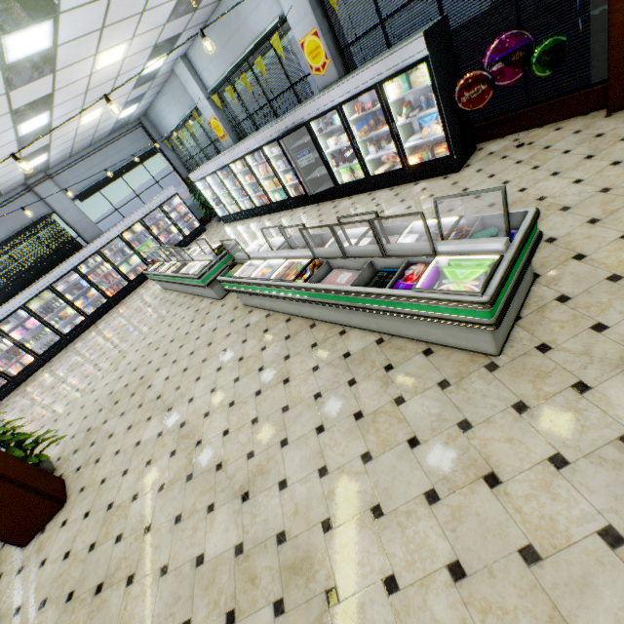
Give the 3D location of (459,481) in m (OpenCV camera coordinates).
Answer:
(1.10, 1.26, 2.32)

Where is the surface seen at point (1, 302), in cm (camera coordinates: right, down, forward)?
(-1120, -33, 1125)

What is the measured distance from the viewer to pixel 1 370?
35.4ft

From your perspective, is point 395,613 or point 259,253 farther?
point 259,253

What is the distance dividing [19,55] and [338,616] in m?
7.93

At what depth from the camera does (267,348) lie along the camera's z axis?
16.0 feet

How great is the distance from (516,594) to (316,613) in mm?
1298

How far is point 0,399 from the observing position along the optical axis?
1080 cm

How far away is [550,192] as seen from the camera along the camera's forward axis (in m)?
4.19

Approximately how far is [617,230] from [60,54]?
856cm

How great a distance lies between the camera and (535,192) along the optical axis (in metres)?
4.35

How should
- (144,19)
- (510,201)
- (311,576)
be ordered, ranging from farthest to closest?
(144,19), (510,201), (311,576)

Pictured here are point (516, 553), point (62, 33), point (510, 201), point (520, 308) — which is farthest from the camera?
point (62, 33)

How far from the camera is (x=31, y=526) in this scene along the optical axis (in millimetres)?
4336

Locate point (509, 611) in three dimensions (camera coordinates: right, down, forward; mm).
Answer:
(1106, 1679, 1747)

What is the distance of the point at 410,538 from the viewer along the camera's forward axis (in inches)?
87.1

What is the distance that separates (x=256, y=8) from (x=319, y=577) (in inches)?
406

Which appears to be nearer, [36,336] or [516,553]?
[516,553]

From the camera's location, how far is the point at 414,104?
244 inches

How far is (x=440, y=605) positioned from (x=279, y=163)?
31.4 feet

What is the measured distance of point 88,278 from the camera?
1199cm

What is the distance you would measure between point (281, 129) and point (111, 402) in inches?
289

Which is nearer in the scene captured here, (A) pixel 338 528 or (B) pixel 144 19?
(A) pixel 338 528
